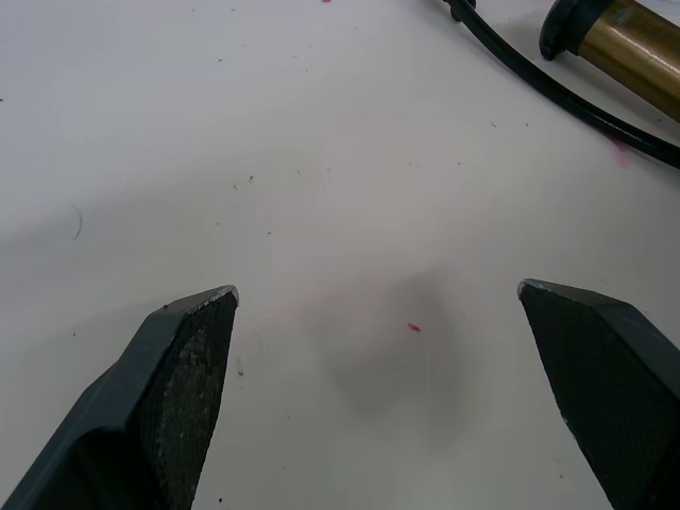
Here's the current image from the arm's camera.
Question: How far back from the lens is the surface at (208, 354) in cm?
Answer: 8.2 cm

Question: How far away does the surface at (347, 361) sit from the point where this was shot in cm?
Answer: 12.2 cm

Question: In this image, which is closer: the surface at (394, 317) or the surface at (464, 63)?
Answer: The surface at (394, 317)

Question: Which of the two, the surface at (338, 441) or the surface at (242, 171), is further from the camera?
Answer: The surface at (242, 171)

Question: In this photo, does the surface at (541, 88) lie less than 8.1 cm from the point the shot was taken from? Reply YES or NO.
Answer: NO

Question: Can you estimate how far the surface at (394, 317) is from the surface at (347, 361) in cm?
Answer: 2.1 cm

